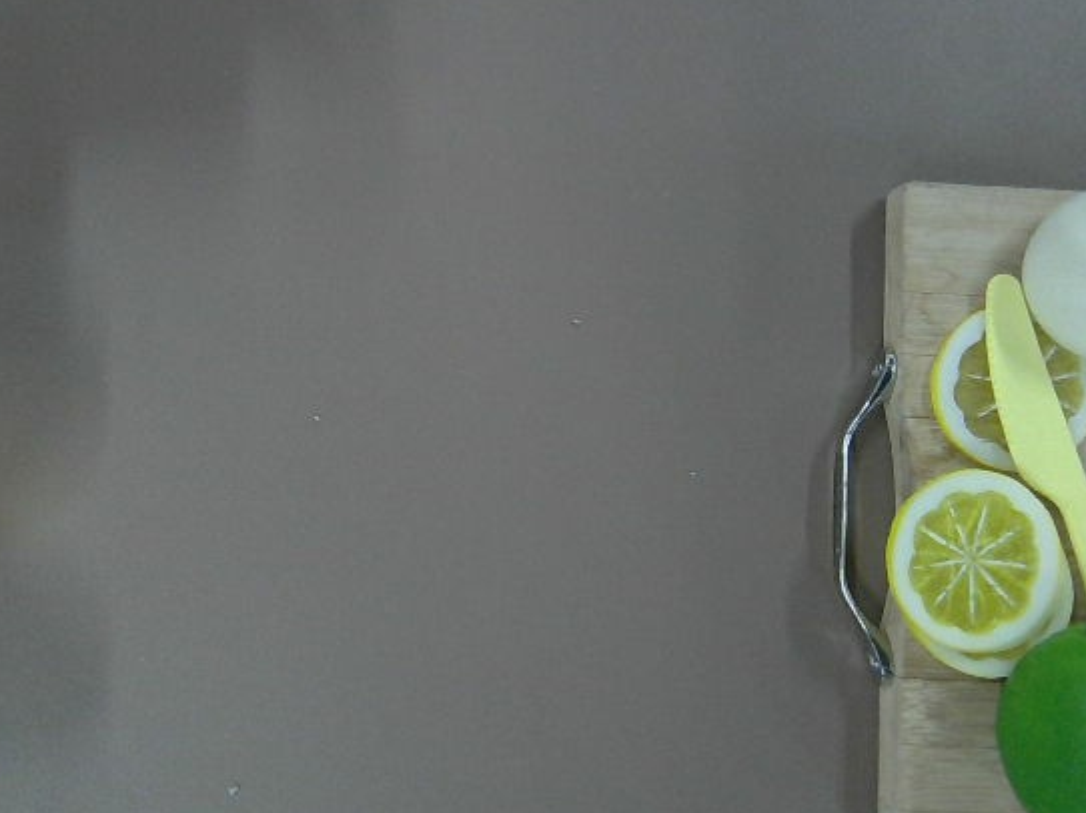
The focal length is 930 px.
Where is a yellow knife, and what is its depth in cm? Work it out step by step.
Location: (1044, 423)
Endpoints: (1015, 469), (1076, 448)
Size in pixels = sqrt((1076 - 1015)^2 + (469 - 448)^2) = 65 px
Real size ≈ 2.2 cm
Depth = focal length * real size / size in pixels = 930 * 2.2 / 65 = 31.5 cm
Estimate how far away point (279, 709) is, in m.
0.327
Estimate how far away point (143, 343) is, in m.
0.337
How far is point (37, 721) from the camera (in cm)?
32.6
